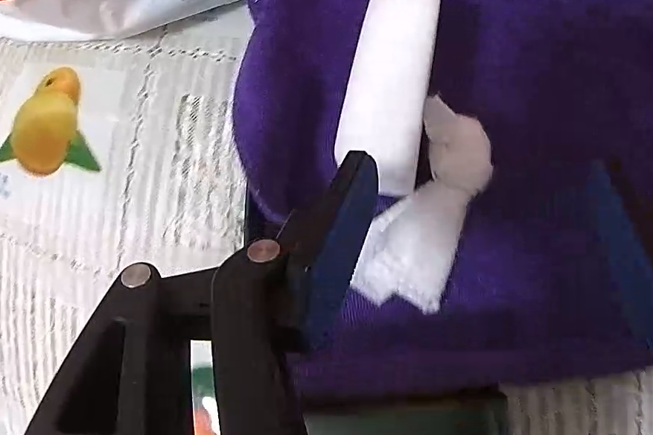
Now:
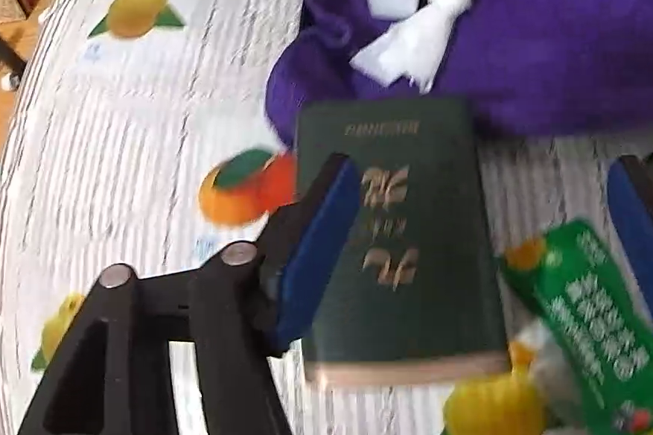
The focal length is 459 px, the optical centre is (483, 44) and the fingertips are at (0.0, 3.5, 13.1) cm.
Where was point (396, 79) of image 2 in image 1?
[388, 298]
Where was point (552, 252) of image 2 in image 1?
out of view
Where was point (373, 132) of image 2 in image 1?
out of view
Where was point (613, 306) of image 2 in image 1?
out of view
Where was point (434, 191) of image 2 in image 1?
out of view
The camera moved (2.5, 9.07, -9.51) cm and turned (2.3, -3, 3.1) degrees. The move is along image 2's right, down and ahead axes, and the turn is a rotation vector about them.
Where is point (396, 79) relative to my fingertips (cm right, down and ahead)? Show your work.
In image 1: (388, 298)
Lens distortion: too large to triangulate
Depth ≈ 25.6 cm
Right of the camera = (x - centre x) × depth / focal length = (396 - 483) × 25.6 / 459 = -4.9 cm
Down from the camera = (y - centre y) × depth / focal length = (79 - 44) × 25.6 / 459 = 2.0 cm
From the fingertips = (right, down, depth) - fingertips = (-4.9, 2.0, 25.6) - (0.0, 3.5, 13.1) = (-4.9, -1.5, 12.5) cm
Would the fingertips close on that exact spot? no
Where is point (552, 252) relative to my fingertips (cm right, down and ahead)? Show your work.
In image 1: out of view, so can't triangulate
Depth ≈ 21.5 cm
Right of the camera ≈ 3.6 cm
Down from the camera ≈ 10.6 cm
From the fingertips = (right, down, depth) - fingertips = (3.6, 10.6, 21.5) - (0.0, 3.5, 13.1) = (3.6, 7.1, 8.4) cm
Would the fingertips close on that exact spot? no
